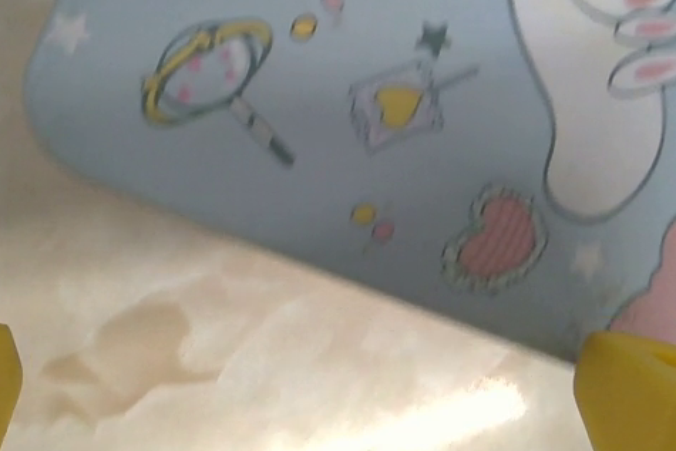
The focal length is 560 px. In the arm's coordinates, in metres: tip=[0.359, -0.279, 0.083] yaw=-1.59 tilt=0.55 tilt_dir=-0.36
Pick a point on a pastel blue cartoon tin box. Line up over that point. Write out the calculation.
Pastel blue cartoon tin box: at (419, 91)
Going straight down, the gripper lands at: (250, 286)
Error right in the image ≈ 0.017 m
Error up in the image ≈ 0.043 m
Image right, in the arm's axes = (cos(yaw), sin(yaw)) = (cos(-1.59), sin(-1.59)) = (-0.019, -1.000)
Image up, in the arm's axes = (-sin(yaw), cos(yaw)) = (1.000, -0.019)
Move = error right * image right + error up * image up = 0.017 * (-0.019, -1.000) + 0.043 * (1.000, -0.019) = (0.043, -0.018) m
Target = tip + move = (0.359, -0.279) + (0.043, -0.018) = (0.402, -0.297) m
Length of the move = sqrt(0.043^2 + (-0.018)^2) = 0.047 m
Already lined up (within 0.02 m)? 0.047 >= 0.02, so no
